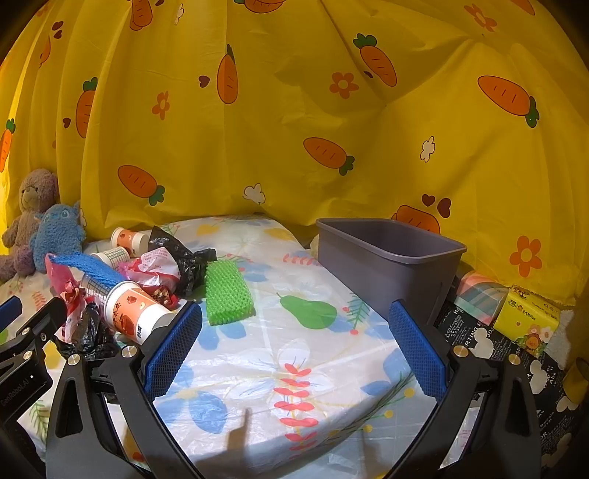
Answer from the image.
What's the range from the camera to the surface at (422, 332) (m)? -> 0.072 m.
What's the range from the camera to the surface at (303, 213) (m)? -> 0.676 m.
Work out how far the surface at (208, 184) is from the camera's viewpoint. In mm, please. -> 548 mm.
